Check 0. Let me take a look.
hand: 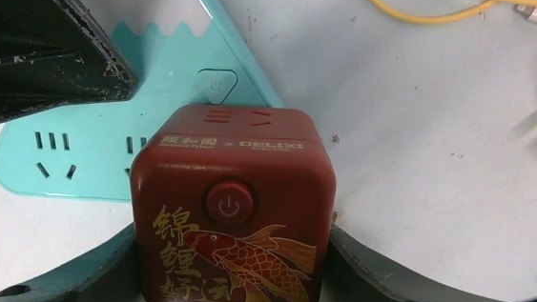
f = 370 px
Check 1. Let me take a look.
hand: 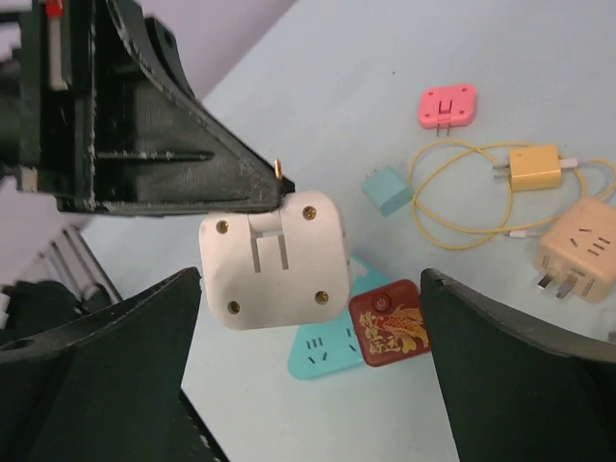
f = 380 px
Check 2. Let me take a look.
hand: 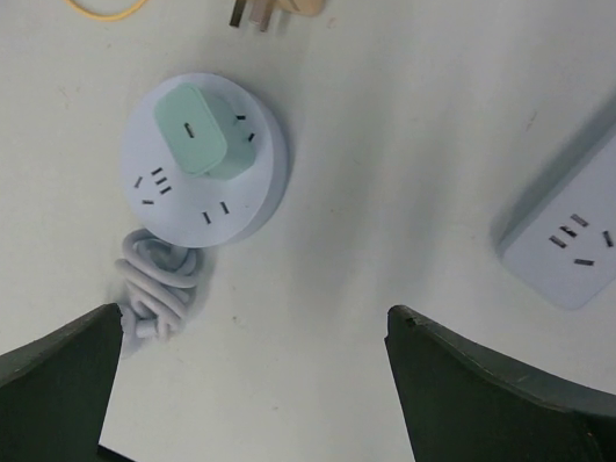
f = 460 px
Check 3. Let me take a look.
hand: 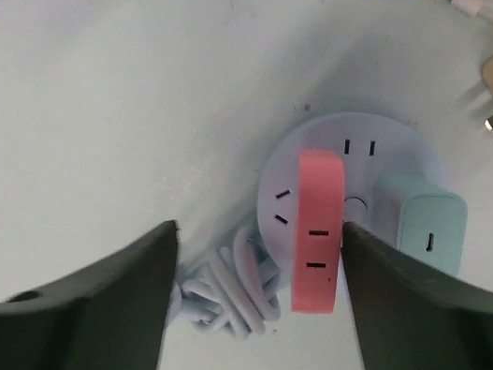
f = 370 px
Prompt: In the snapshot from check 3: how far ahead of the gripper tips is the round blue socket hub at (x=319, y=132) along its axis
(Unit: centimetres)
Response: 5.9

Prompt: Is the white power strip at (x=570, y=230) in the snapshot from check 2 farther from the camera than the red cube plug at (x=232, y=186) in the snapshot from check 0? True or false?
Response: true

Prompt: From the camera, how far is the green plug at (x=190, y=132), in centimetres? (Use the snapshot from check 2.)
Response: 21.5

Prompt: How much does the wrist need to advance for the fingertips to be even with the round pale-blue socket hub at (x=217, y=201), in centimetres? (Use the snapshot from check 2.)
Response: 11.0

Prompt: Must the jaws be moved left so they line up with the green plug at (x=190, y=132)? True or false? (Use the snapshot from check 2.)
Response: true

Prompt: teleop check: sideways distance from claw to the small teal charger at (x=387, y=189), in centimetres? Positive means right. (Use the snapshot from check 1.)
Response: 8.5

